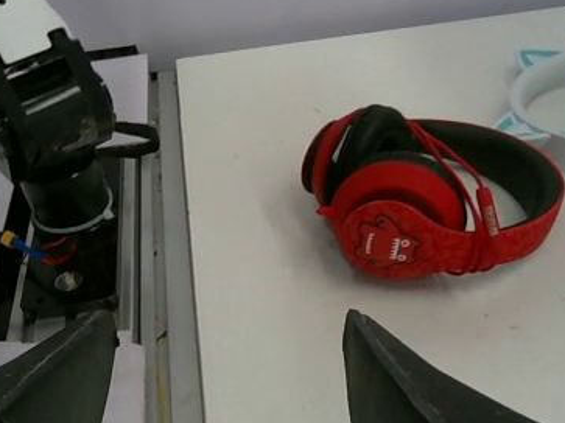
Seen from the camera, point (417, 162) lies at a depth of 0.392 meters.
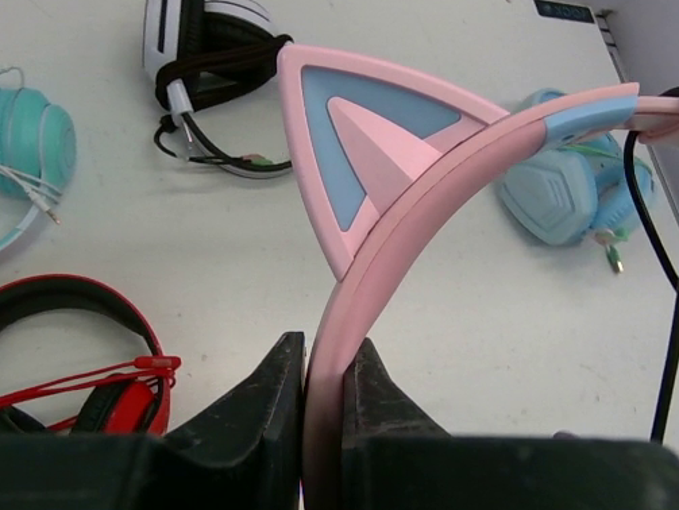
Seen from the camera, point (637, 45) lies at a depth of 0.854 meters.
